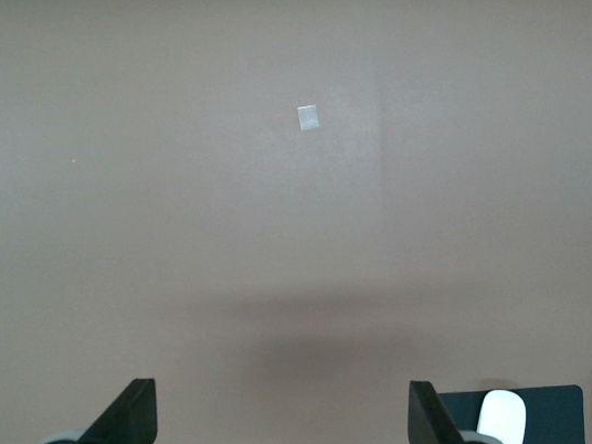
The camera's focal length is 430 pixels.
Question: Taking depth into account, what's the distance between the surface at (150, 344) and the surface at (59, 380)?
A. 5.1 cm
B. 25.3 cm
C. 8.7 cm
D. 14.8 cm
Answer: D

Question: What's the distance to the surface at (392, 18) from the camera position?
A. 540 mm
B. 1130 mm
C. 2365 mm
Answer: A

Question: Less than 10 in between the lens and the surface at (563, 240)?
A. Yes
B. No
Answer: B

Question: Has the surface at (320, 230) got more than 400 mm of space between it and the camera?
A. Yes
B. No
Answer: A

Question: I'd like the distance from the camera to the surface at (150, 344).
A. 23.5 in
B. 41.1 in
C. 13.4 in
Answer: A

